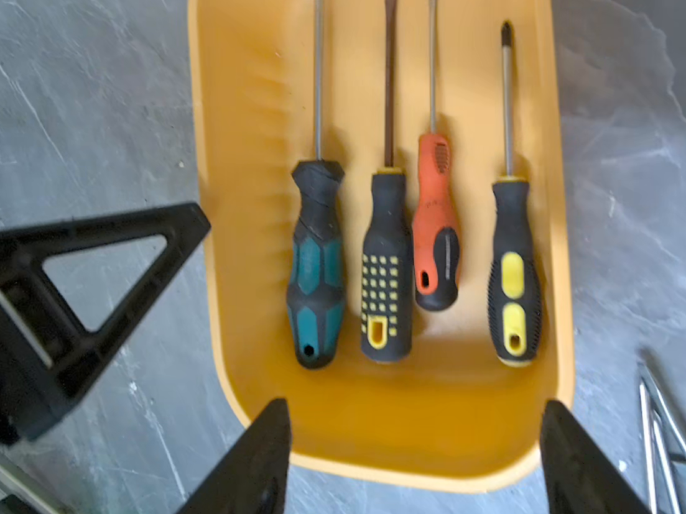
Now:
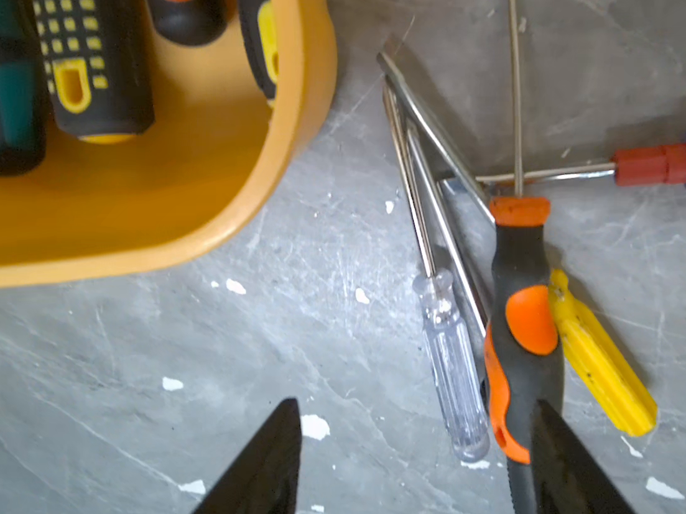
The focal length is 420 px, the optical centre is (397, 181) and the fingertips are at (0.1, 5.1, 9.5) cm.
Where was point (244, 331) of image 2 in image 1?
out of view
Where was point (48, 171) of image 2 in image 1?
[338, 368]
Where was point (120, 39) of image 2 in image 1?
[405, 306]
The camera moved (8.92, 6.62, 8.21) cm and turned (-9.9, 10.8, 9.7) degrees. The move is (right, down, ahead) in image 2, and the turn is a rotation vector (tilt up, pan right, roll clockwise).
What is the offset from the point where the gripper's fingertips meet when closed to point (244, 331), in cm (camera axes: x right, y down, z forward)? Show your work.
In image 1: out of view, so can't triangulate
Estimated depth ≈ 18.2 cm
Right of the camera ≈ -6.7 cm
Down from the camera ≈ 6.1 cm
From the fingertips = (right, down, depth) - fingertips = (-6.7, 6.1, 18.2) - (0.1, 5.1, 9.5) = (-6.8, 1.0, 8.7) cm
Between the fingers? no
